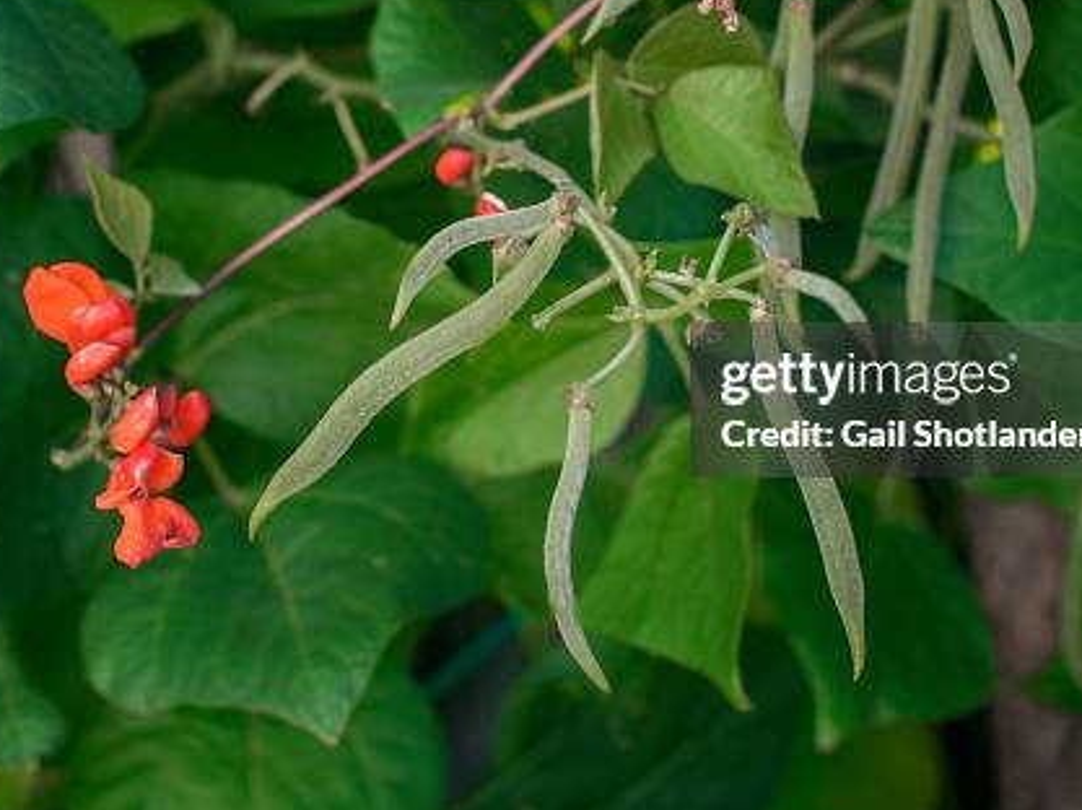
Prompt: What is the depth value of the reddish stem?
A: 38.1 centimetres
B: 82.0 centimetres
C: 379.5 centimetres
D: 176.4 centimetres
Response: B

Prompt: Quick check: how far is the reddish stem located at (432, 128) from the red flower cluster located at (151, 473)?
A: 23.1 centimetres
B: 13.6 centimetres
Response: B

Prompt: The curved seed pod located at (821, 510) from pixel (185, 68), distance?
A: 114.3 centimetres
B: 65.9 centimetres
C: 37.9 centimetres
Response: C

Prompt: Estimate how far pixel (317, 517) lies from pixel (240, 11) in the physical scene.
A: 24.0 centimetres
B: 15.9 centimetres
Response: B

